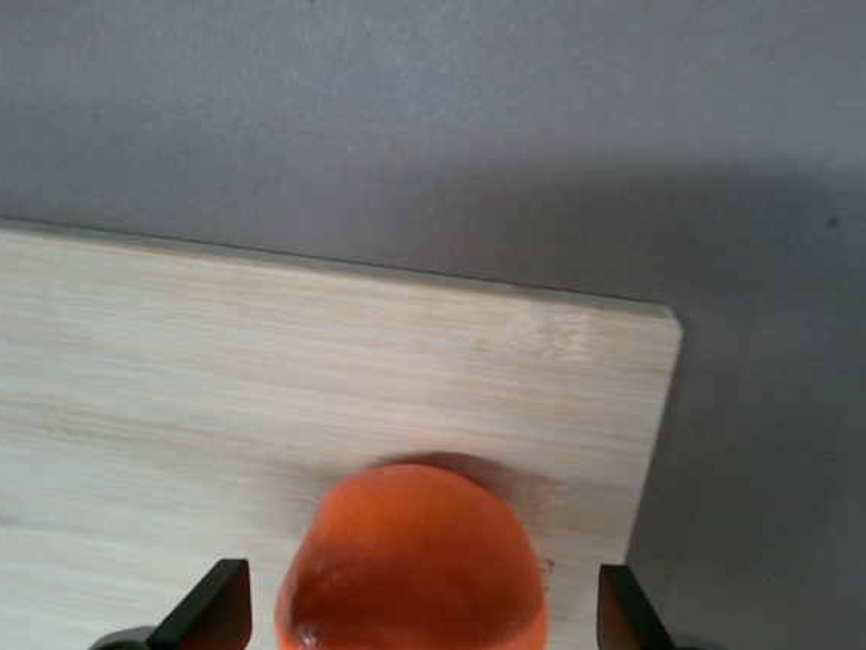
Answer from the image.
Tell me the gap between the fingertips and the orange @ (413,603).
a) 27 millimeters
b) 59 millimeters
a)
